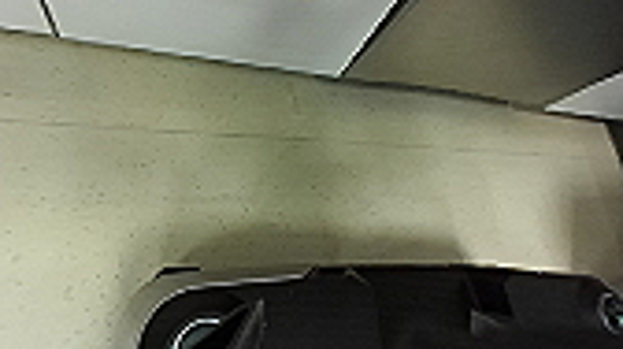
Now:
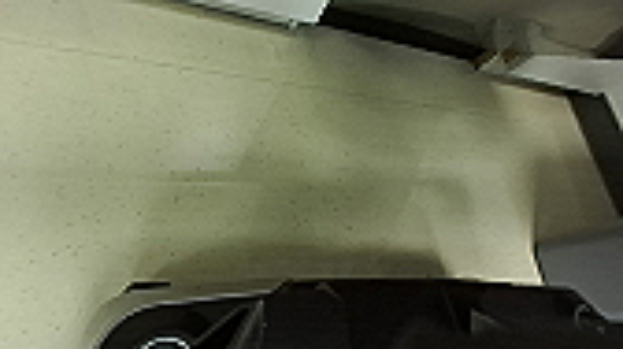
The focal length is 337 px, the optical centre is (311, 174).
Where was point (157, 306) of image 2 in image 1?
[196, 287]
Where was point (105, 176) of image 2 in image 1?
[133, 162]
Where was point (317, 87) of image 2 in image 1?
hidden
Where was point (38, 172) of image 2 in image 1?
[71, 158]
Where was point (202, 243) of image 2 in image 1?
[227, 227]
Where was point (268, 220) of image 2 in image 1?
[291, 206]
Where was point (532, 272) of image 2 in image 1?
[553, 261]
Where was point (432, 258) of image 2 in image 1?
[452, 245]
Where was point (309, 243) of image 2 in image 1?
[331, 228]
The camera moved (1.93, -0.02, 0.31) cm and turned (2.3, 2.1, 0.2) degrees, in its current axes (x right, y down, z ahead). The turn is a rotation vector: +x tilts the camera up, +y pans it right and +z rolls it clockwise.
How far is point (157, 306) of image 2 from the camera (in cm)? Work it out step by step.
In image 1: (196, 287)
Lens distortion: small
Without the rotation = (196, 287) rotated by (-2.3, -2.1, -0.2) degrees = (181, 304)
Parallax in x = 181 - 157 = 24 px
Pixels from centre = 181 - 311 = -130 px
Depth = (focal length * move right - pixels from centre * move ahead) / parallax = (337 * 1.93 - (-130) * 0.31) / 24 = (650.41 - (-40.3)) / 24 = 690.71 / 24 = 28.8 cm
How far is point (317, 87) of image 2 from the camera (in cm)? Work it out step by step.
In image 1: hidden, so can't triangulate
Depth by eye: about 81.7 cm
